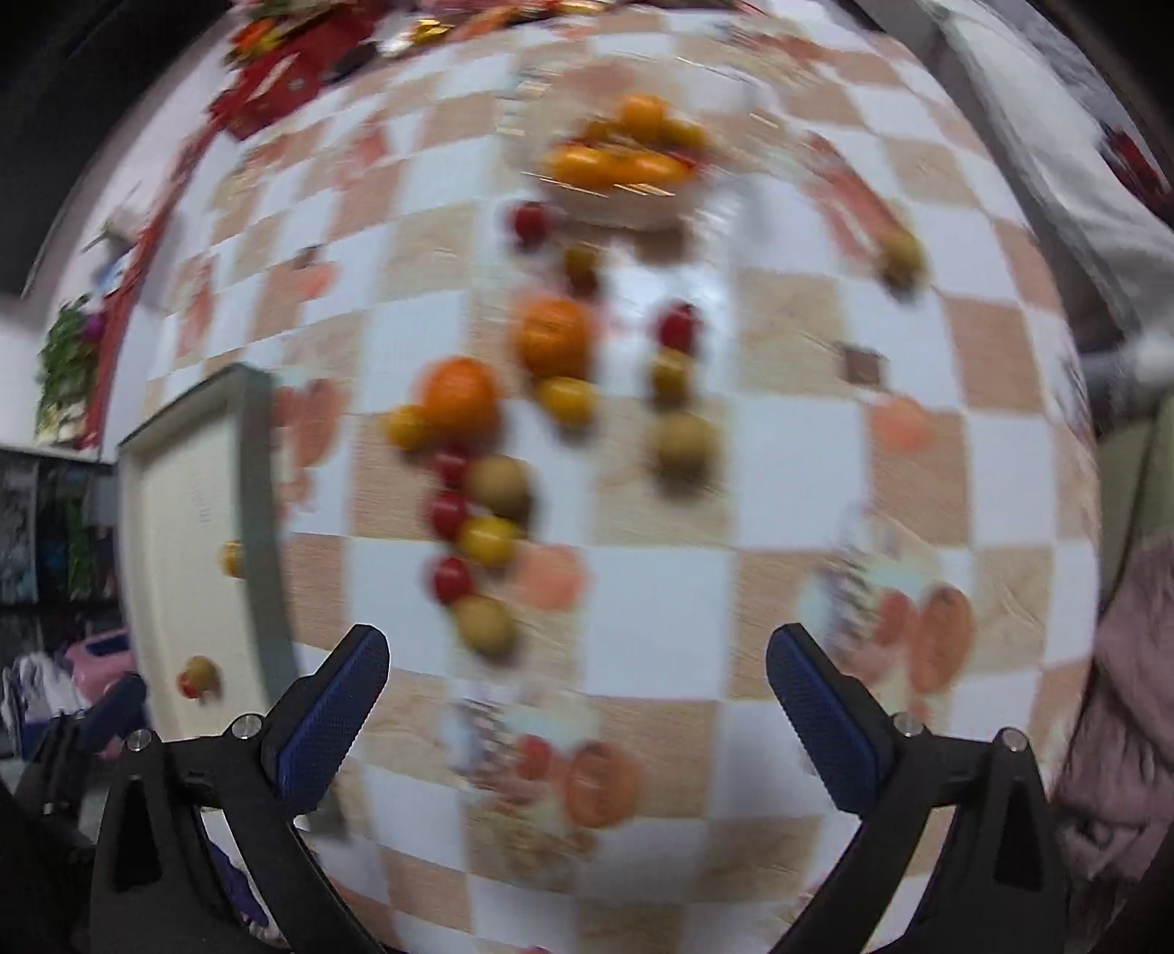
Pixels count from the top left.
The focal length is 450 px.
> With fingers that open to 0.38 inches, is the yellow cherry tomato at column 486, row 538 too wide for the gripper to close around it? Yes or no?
yes
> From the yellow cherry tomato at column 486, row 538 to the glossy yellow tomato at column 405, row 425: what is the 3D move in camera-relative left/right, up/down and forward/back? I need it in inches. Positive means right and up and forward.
(-1.6, 2.0, 0.5)
